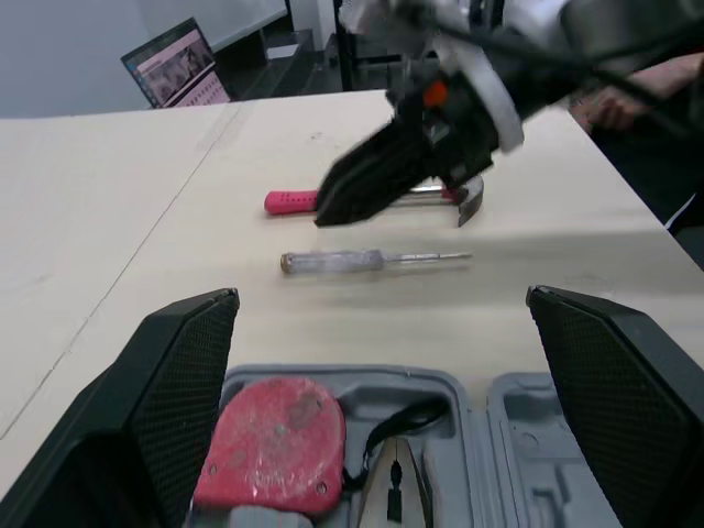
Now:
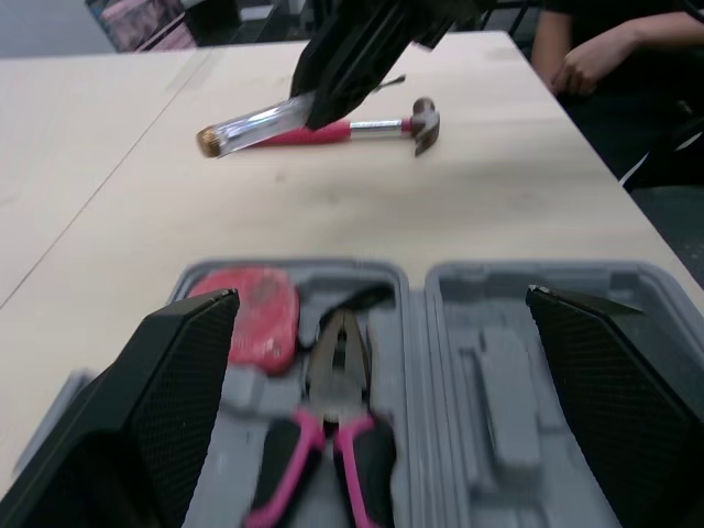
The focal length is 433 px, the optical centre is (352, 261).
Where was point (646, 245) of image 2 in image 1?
out of view
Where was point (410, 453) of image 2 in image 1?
out of view
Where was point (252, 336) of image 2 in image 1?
[294, 470]
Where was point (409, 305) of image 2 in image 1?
[471, 430]
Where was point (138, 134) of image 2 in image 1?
[168, 200]
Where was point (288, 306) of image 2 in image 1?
[333, 430]
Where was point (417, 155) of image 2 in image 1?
[460, 225]
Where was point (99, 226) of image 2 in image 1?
[128, 309]
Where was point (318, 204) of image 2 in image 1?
[357, 285]
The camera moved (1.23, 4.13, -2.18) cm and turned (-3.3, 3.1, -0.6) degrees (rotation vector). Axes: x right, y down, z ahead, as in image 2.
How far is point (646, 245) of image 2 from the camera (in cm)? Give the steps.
Same point in image 1: out of view, so can't triangulate
Estimated depth ≈ 26.9 cm
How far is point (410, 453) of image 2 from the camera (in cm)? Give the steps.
Same point in image 1: out of view, so can't triangulate
Estimated depth ≈ 15.6 cm
